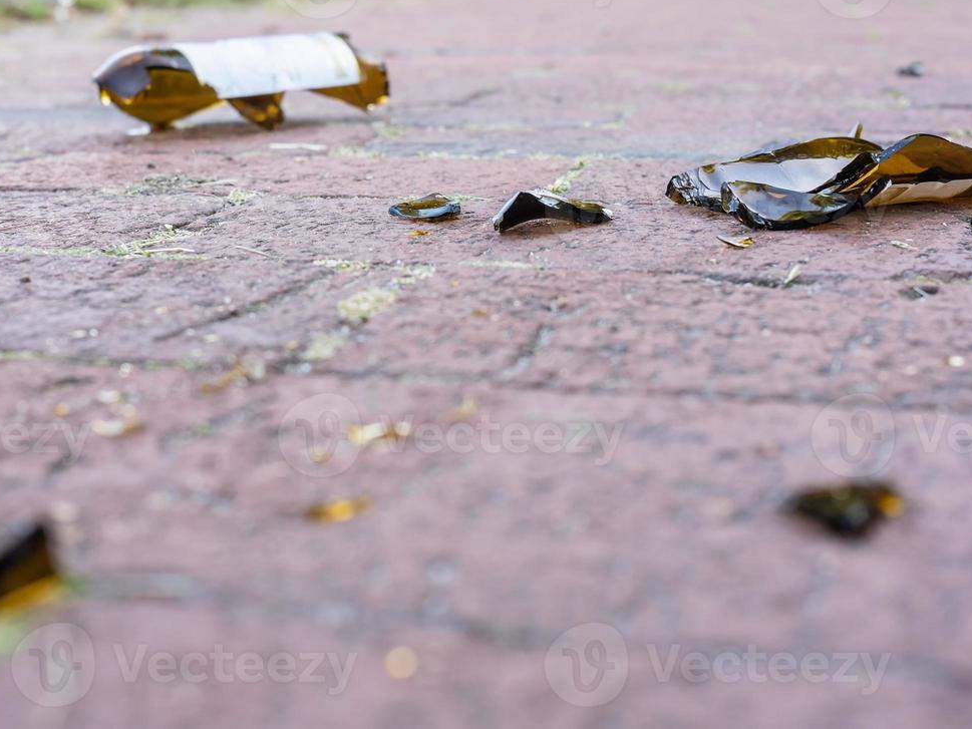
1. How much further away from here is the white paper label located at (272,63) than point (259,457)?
306 mm
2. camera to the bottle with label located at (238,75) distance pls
750 mm
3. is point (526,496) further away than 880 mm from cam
Nope
